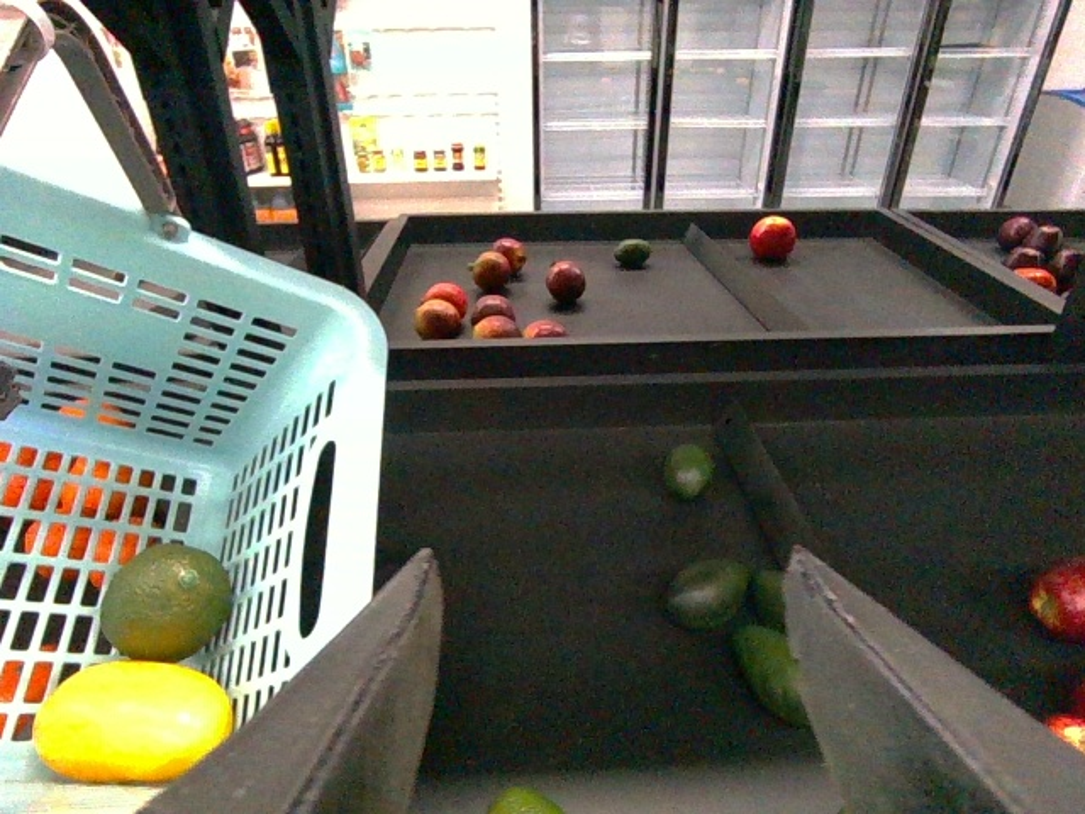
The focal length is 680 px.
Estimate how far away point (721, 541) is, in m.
0.723
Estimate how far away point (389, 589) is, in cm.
8.6
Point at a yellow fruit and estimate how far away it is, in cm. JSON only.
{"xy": [126, 721], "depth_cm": 33.3}
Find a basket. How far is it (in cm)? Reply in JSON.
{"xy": [209, 377], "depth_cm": 44.1}
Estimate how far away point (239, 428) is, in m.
0.463
